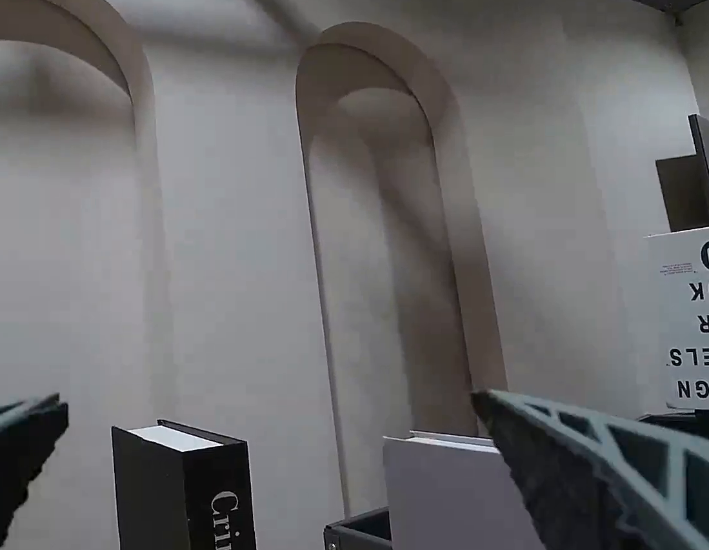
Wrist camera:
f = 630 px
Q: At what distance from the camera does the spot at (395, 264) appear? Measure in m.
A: About 2.43 metres
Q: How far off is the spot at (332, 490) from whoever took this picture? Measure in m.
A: About 1.88 metres
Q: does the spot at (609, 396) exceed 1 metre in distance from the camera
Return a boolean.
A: True
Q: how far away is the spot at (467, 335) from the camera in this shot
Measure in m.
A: About 2.54 metres
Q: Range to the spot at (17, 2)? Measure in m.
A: About 1.70 metres
